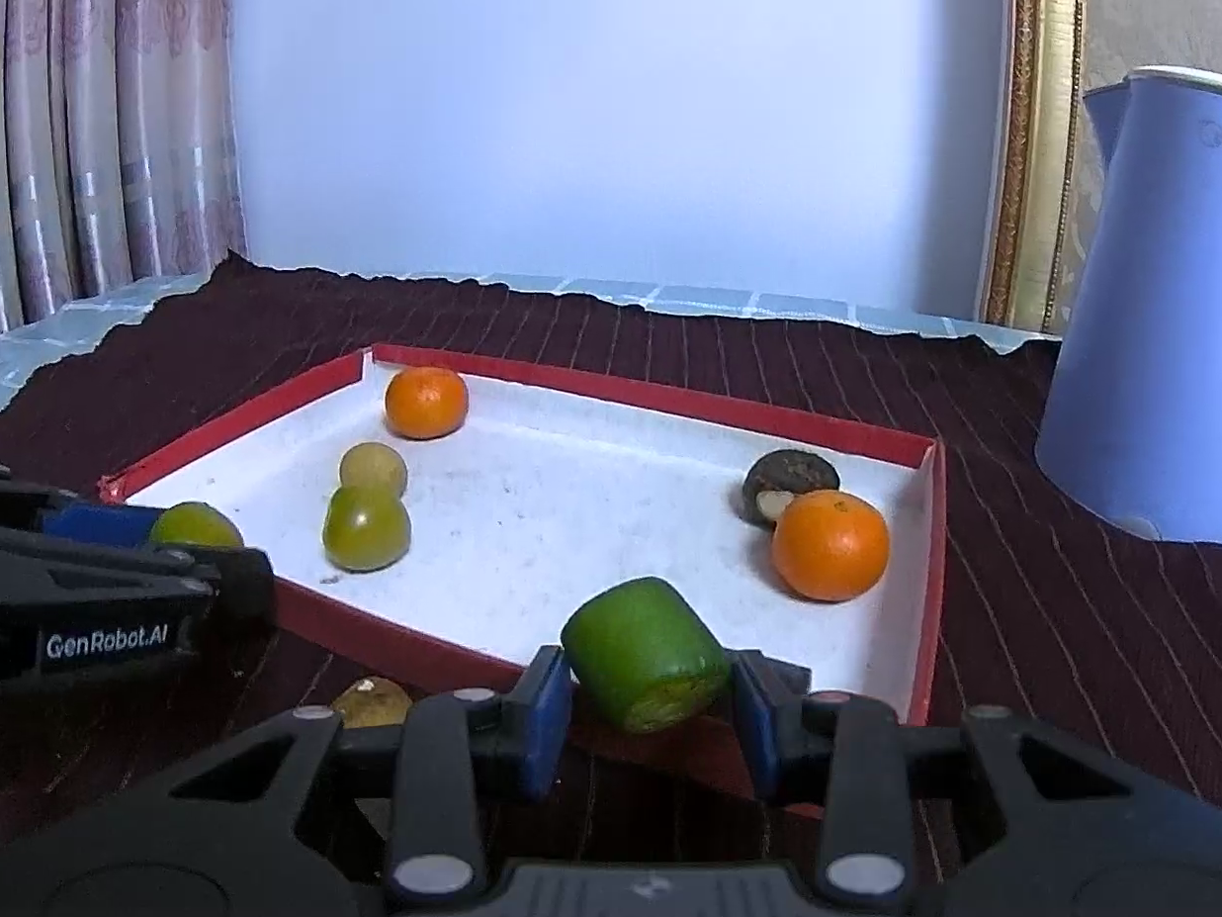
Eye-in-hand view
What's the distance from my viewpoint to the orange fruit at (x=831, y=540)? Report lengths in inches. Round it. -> The orange fruit at (x=831, y=540) sits about 10 in away.
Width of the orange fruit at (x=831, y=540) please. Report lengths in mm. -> Close to 42 mm.
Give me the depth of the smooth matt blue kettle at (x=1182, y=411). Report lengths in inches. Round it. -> The depth is 11 in.
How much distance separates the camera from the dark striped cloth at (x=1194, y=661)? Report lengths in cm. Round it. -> About 22 cm.
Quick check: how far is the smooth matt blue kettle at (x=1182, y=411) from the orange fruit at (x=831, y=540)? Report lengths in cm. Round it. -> It comes to 20 cm.
